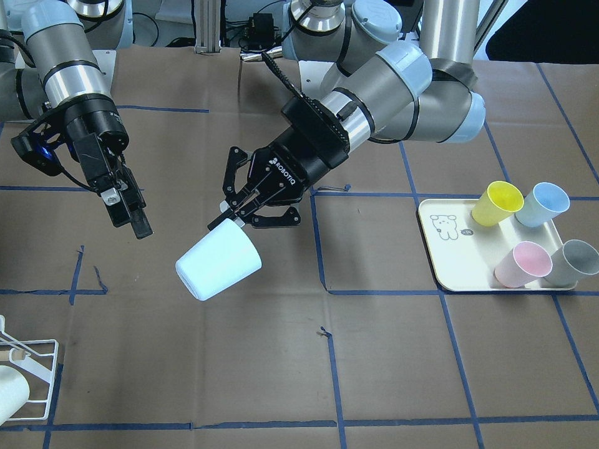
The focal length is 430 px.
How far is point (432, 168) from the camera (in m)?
1.038
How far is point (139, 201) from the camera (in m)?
0.581
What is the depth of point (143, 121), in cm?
105.9
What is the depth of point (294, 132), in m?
0.520
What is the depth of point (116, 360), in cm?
78.1
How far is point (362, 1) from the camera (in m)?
0.945
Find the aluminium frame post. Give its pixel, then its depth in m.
(207, 12), 1.092 m
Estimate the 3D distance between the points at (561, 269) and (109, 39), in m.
1.042
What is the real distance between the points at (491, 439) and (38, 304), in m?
0.848
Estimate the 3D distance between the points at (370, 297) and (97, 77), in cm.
63.5
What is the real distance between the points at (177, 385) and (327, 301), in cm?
32.5
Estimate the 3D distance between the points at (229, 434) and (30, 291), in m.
0.457
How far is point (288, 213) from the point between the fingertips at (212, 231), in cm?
9.6
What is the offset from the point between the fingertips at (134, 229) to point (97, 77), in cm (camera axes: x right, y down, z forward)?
-5.2, -19.3, 1.8
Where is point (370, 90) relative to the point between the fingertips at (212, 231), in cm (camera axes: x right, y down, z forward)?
18.8, -16.8, -2.5
